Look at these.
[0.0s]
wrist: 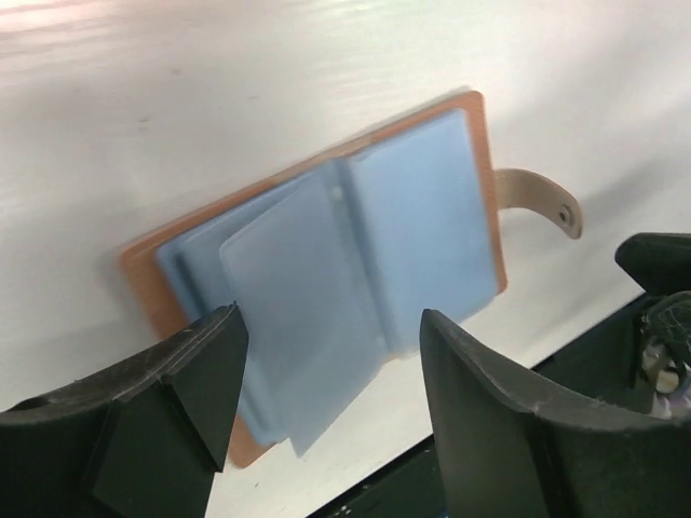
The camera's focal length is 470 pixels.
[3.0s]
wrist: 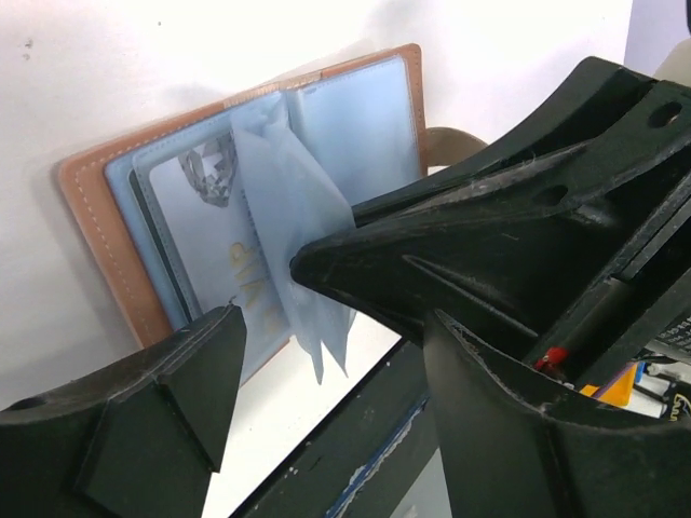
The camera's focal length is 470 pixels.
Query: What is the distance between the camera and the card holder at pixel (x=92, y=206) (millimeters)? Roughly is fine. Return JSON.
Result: {"estimate_mm": 132}
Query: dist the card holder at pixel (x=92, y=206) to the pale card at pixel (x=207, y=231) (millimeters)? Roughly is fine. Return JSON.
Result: {"estimate_mm": 38}
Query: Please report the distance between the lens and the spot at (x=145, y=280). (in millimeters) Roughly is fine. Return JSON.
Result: {"estimate_mm": 149}
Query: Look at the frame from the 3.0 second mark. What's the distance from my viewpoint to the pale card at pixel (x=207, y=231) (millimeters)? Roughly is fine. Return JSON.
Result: {"estimate_mm": 160}
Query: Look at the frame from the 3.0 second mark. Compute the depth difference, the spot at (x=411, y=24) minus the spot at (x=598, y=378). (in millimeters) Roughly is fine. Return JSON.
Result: {"estimate_mm": 86}
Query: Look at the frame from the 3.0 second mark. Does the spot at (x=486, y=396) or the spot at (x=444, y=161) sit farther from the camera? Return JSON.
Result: {"estimate": "spot at (x=444, y=161)"}
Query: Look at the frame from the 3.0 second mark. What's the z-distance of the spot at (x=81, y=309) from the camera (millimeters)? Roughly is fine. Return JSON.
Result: {"estimate_mm": 137}
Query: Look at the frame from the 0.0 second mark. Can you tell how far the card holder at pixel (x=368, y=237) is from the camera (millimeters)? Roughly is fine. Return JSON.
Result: {"estimate_mm": 192}
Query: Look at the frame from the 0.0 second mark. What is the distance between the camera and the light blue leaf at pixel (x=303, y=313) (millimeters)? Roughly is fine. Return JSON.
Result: {"estimate_mm": 185}
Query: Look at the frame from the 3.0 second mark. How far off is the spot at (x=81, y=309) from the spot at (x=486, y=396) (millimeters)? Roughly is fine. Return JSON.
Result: {"estimate_mm": 117}
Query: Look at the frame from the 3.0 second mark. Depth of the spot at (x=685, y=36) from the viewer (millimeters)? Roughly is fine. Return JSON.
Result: {"estimate_mm": 554}
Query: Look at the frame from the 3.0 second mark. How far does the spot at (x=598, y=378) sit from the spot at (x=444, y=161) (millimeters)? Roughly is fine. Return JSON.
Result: {"estimate_mm": 149}
